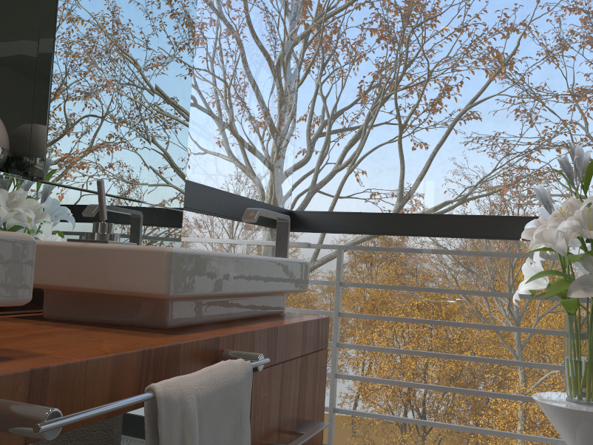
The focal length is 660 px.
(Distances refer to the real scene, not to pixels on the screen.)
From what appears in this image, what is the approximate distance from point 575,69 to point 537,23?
49 centimetres

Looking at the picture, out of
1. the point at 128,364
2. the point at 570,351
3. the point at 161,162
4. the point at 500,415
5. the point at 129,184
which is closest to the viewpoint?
the point at 128,364

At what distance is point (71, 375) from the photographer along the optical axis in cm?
76

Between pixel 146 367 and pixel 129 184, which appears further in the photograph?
pixel 129 184

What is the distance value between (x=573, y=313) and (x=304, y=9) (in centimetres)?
1149

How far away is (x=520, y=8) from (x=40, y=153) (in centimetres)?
417

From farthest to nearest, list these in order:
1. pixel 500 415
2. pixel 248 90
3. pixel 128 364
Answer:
pixel 500 415
pixel 248 90
pixel 128 364

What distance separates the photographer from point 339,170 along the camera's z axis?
1680cm

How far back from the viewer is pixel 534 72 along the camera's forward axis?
464 centimetres

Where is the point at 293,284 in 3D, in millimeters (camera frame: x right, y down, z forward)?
(-9, 158, 1661)

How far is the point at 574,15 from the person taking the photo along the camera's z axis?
14.9 ft

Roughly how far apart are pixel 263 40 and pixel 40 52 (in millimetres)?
3547

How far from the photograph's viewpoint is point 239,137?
12745 mm

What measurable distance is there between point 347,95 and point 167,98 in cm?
366

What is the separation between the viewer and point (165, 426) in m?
0.81

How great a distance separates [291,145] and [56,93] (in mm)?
3819

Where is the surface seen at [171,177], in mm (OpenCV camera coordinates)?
(-357, -128, 1865)

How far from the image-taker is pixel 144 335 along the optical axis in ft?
3.49

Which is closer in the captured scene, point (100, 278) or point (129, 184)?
point (100, 278)

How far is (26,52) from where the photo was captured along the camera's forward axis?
54.7 inches

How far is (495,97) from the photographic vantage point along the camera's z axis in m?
4.69

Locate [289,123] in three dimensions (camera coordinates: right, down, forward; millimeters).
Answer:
(-145, -1997, 13193)

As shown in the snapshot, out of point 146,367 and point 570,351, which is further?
point 570,351
